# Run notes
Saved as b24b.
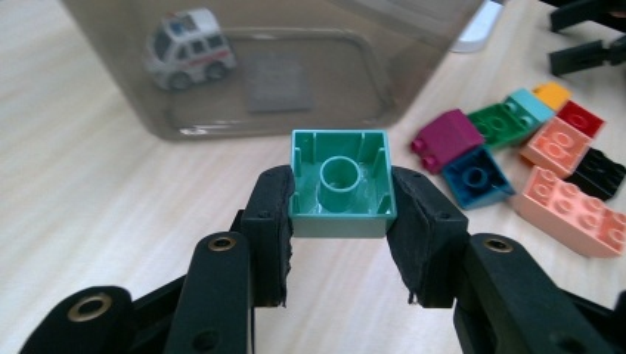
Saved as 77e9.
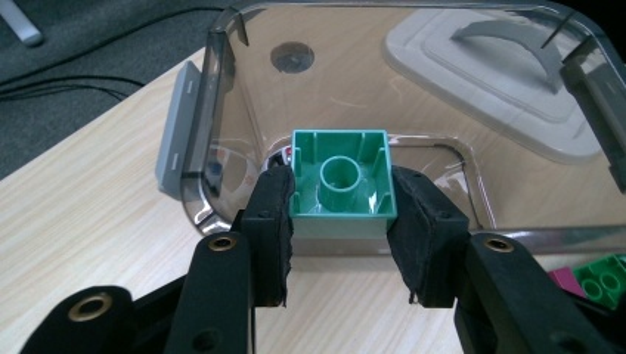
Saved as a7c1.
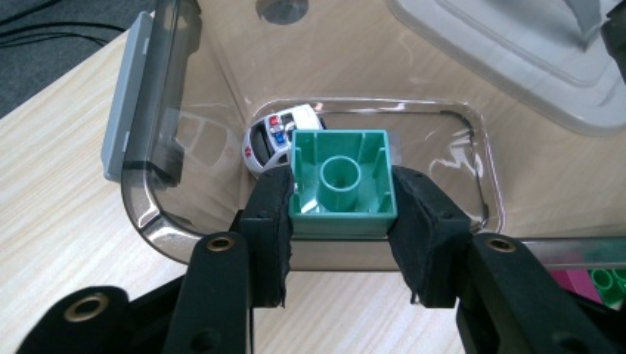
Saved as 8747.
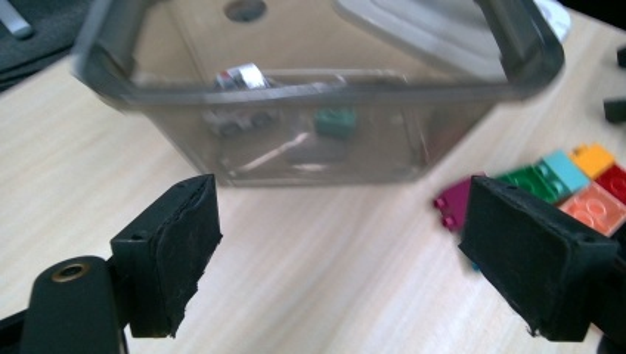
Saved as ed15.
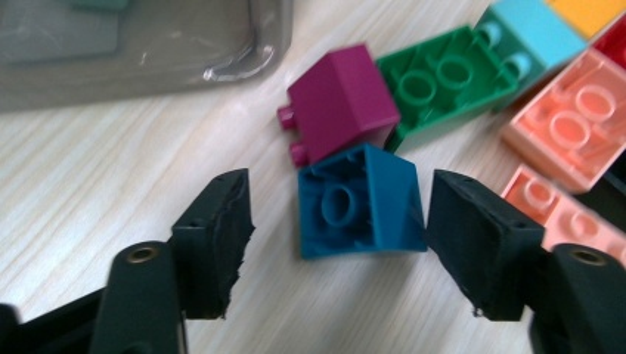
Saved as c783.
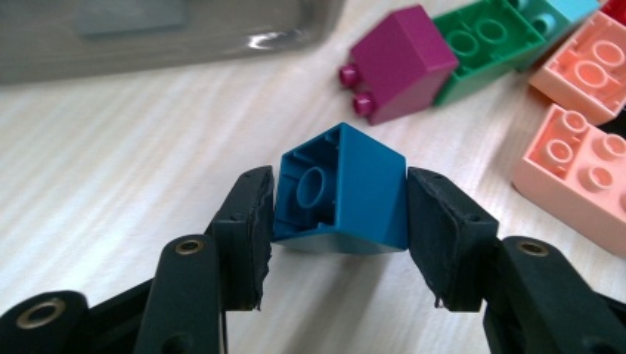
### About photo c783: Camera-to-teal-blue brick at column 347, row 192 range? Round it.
3 in.

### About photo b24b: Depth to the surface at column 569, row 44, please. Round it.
14 in.

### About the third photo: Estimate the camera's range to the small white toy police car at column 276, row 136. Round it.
9 in.

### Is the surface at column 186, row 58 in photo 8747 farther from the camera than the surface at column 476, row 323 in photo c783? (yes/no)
Yes.

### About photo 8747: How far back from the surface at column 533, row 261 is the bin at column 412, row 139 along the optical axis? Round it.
5 in.

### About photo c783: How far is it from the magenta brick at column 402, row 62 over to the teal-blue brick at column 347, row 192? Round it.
3 in.

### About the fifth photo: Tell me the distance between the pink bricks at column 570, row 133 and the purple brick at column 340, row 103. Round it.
3 in.

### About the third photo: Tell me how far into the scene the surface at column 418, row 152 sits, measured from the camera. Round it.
10 in.

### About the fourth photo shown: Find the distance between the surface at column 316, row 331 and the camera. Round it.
8 in.

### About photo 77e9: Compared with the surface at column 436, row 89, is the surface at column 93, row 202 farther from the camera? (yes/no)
No.

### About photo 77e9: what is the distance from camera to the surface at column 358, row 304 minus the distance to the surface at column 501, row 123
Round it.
-3 in.

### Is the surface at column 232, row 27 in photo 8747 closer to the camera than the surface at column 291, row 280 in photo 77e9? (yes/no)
No.

